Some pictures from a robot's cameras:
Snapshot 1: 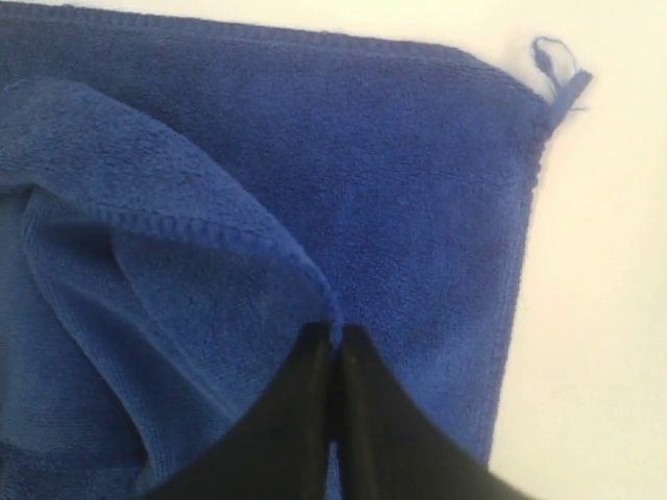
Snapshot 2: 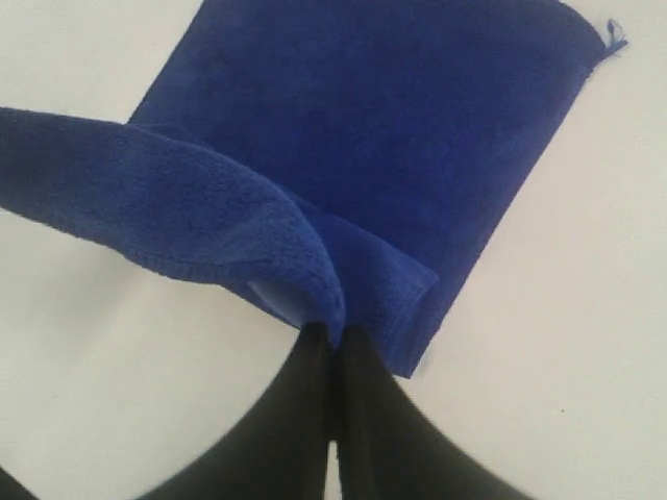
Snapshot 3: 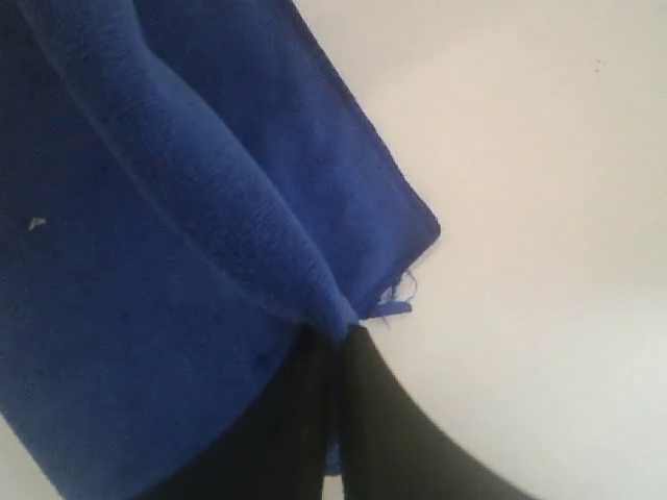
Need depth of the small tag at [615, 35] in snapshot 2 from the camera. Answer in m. I'd estimate 0.391 m.
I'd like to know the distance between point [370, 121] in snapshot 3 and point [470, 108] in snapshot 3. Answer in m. 0.061 m or so.
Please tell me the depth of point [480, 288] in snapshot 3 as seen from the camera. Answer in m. 0.263 m or so.
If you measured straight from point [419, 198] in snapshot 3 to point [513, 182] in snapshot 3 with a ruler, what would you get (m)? approx 0.062 m
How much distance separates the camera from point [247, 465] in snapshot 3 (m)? 0.065 m, roughly.
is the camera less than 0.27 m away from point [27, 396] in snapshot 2 No.
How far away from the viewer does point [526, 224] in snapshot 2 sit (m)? Depth: 0.380 m.
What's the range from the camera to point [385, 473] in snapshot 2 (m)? Point [385, 473] in snapshot 2 sits about 0.064 m away.
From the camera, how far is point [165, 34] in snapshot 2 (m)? Somewhere near 0.426 m.
